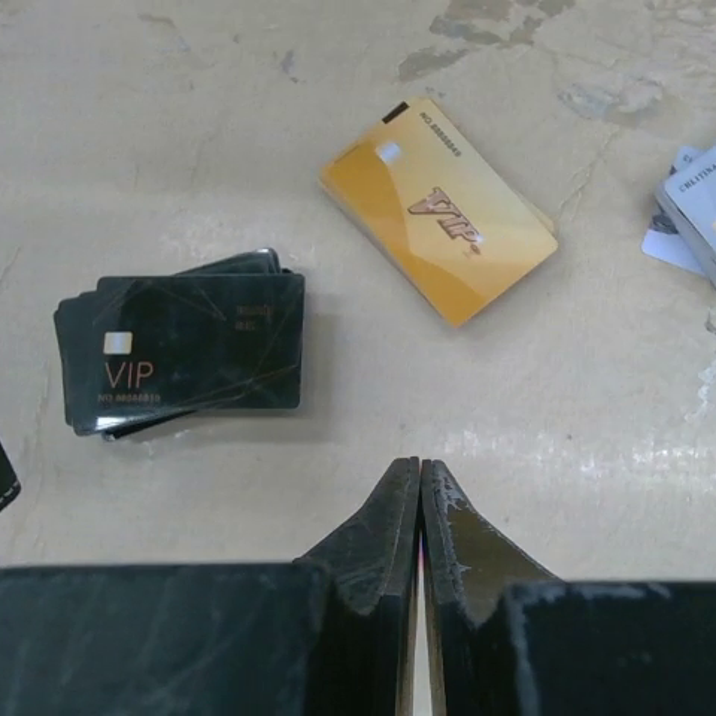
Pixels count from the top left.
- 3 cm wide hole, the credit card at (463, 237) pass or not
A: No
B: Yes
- A
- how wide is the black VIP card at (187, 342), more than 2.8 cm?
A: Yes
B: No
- A
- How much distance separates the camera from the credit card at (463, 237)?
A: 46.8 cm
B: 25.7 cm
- B
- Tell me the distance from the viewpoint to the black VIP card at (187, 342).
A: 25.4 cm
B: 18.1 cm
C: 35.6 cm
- A
